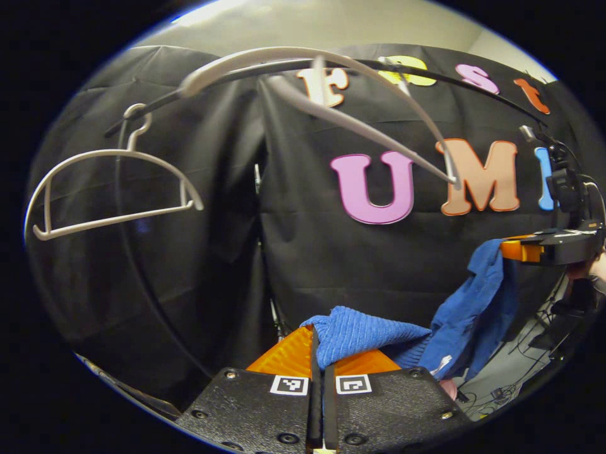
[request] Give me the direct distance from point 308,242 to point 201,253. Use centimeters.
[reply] Roughly 42.5 cm in a straight line.
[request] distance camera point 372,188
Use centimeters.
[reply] Approximately 64.5 cm.
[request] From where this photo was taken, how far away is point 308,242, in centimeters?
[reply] That's 82.6 cm.
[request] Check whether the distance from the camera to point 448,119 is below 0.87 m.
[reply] yes
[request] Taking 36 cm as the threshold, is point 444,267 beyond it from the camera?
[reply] yes
